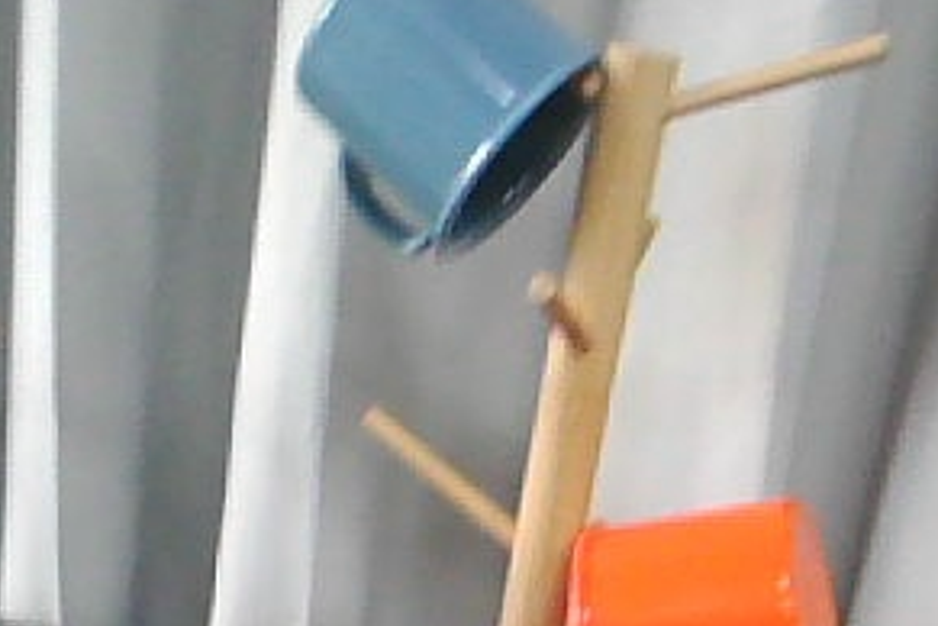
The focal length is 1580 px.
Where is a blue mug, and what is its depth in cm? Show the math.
Position in the image: (446, 82)
Opposite edges: (325, 11), (535, 182)
Size in the image = √((535 - 325)² + (182 - 11)²) = 271 px
Physical size ≈ 8.0 cm
Distance from the camera = focal length · physical size / size in the image = 1580 · 8.0 / 271 = 46.6 cm
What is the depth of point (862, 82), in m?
0.557
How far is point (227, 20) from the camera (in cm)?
64.8
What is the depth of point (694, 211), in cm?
57.9
